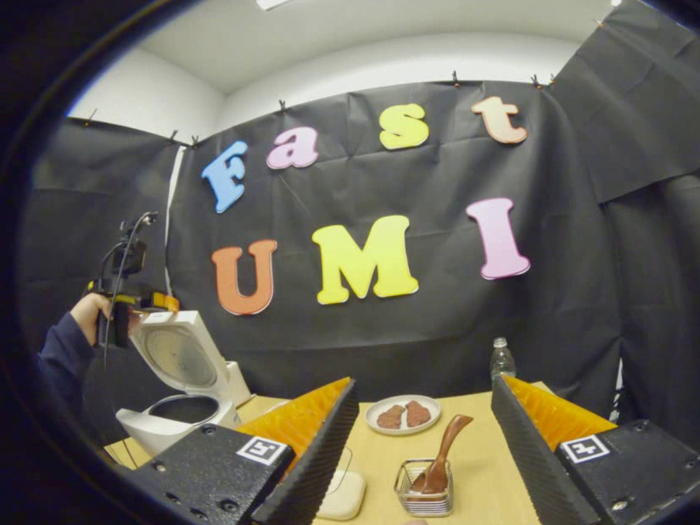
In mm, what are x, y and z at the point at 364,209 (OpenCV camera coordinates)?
(44, -204, 928)

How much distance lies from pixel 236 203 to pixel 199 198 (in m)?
0.239

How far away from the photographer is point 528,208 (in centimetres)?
73.5

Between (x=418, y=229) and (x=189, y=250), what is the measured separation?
96.2cm

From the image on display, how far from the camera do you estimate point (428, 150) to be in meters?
0.885

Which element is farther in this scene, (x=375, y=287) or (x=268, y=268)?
(x=268, y=268)

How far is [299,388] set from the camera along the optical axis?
879 millimetres

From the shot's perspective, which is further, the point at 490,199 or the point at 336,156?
the point at 336,156

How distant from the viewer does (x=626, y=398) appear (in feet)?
1.508

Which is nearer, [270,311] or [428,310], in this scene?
[428,310]

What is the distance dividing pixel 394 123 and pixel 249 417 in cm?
124.7

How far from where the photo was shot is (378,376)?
819 mm

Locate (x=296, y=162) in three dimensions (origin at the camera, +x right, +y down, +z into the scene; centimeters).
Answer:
(-23.3, -44.3, 101.1)

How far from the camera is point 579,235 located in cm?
67.0

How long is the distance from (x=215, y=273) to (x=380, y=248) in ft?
2.228

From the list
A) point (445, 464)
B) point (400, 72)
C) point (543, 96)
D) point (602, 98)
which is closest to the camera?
point (445, 464)

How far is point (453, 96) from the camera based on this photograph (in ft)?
2.928

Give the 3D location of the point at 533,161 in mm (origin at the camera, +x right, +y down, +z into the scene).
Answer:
(610, -421, 740)

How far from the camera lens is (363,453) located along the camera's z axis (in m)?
0.445

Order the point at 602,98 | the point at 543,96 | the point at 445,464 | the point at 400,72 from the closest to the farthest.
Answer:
the point at 445,464
the point at 602,98
the point at 543,96
the point at 400,72

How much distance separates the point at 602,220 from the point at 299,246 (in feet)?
3.548

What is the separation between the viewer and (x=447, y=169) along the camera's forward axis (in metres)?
0.861

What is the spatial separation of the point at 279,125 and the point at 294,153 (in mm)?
228
